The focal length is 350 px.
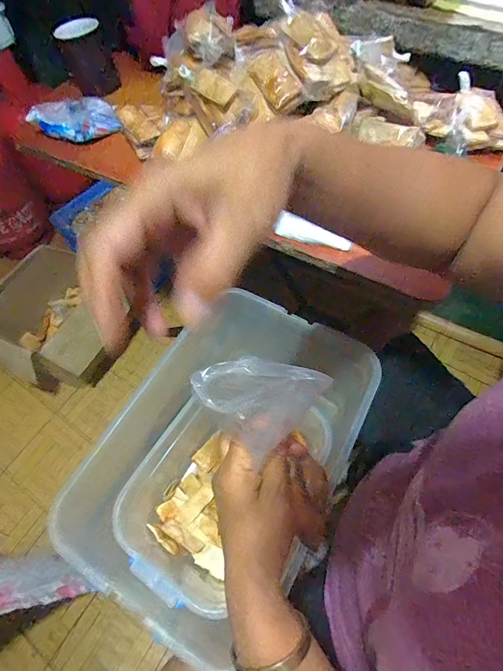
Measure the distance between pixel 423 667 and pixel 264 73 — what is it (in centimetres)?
61.9

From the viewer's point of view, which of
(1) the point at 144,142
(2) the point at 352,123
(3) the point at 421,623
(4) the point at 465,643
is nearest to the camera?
(4) the point at 465,643

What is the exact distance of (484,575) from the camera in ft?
0.646

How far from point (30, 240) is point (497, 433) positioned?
156.8 cm

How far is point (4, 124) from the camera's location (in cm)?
123.8

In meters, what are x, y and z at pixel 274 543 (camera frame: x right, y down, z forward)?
(0.016, 0.147, 0.247)

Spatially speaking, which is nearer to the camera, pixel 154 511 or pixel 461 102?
pixel 461 102

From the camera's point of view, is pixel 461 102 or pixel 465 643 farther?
pixel 461 102

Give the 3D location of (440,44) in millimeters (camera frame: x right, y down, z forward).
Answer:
(287, -442, 532)

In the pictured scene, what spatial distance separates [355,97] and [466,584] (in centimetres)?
56.1

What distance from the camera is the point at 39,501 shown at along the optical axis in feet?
3.216

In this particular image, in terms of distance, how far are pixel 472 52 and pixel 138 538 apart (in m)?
0.929

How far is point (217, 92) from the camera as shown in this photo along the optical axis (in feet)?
1.523

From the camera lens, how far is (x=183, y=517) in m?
0.634

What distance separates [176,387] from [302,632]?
491mm

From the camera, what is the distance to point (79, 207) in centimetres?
139.0

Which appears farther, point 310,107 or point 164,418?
point 164,418

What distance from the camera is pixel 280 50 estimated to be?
48.0 centimetres

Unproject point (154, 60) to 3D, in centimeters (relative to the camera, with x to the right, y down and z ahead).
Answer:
(-15.4, -43.7, 55.7)

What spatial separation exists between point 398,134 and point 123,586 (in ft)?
2.294

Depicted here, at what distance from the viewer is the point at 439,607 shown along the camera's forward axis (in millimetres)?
206

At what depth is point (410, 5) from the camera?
1.731 ft

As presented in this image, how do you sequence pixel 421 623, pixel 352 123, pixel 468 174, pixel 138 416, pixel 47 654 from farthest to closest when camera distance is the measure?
pixel 47 654 > pixel 138 416 > pixel 352 123 > pixel 468 174 > pixel 421 623
